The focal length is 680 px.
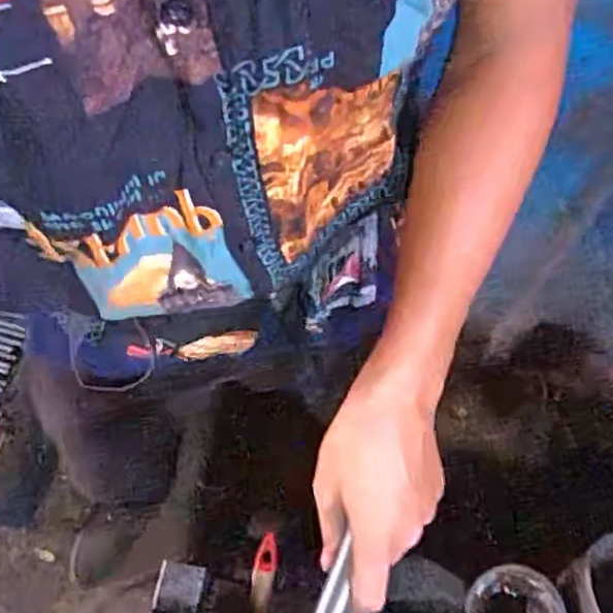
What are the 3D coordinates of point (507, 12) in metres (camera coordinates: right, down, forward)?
(0.112, -0.164, 0.387)

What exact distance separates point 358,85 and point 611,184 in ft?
2.58

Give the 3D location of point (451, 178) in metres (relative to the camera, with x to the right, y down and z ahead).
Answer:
(0.086, -0.076, 0.409)

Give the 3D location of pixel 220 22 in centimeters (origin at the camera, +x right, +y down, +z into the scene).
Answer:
(-3.2, -10.5, 25.2)

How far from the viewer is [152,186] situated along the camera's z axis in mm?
328

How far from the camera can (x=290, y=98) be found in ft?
0.96

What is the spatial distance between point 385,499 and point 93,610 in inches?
40.17

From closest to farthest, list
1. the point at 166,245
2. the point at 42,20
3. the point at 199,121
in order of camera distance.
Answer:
the point at 42,20 < the point at 199,121 < the point at 166,245

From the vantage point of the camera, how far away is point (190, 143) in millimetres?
309

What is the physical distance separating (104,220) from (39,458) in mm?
1075

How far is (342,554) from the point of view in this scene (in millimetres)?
419

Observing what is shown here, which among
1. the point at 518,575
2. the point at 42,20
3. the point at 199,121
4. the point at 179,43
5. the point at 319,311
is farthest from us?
the point at 518,575

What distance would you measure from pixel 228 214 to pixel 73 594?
3.608ft

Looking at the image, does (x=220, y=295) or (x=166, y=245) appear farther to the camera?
(x=220, y=295)

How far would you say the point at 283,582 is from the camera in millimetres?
638

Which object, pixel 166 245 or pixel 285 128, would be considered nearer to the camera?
pixel 285 128

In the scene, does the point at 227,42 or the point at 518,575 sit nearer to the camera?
the point at 227,42

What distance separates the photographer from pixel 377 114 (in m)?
0.37

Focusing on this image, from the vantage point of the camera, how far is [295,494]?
661 millimetres

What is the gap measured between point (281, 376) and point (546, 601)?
329mm

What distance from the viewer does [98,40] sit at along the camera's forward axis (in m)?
0.23

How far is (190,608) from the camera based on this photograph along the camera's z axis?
22.92 inches

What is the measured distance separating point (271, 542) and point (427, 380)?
332mm
